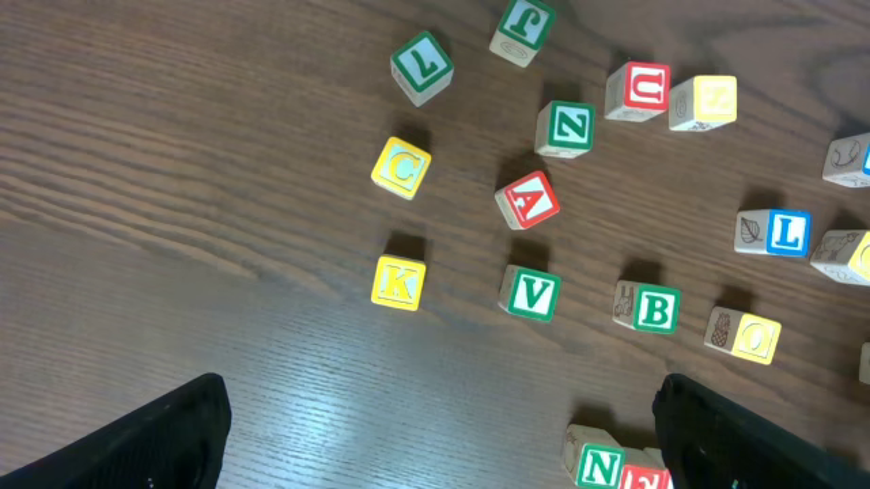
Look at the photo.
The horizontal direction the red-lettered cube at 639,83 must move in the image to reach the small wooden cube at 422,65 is left.
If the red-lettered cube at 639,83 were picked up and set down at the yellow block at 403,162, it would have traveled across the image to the left.
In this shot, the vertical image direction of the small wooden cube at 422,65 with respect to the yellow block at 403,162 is up.
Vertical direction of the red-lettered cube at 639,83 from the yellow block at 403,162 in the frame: up
